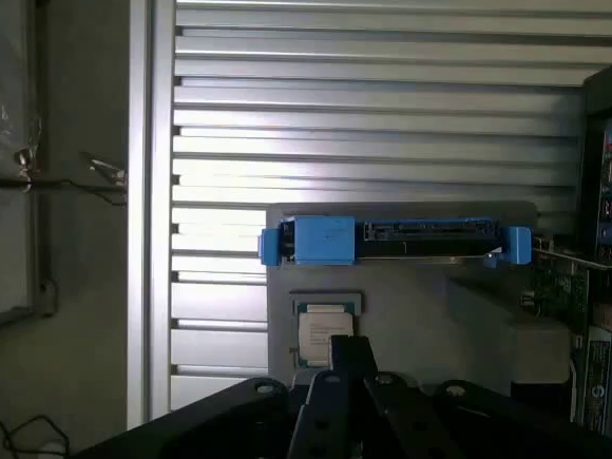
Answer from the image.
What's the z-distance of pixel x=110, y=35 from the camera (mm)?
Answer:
1138 mm
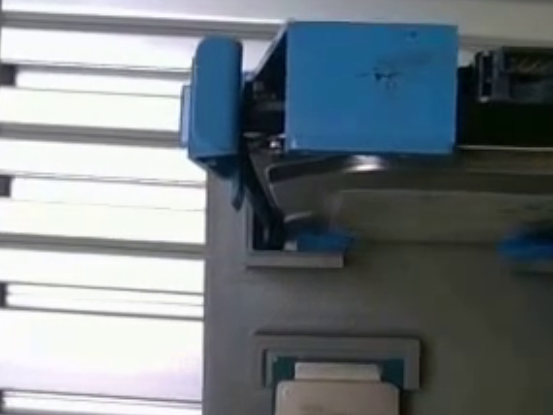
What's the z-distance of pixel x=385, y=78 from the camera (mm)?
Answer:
118 mm
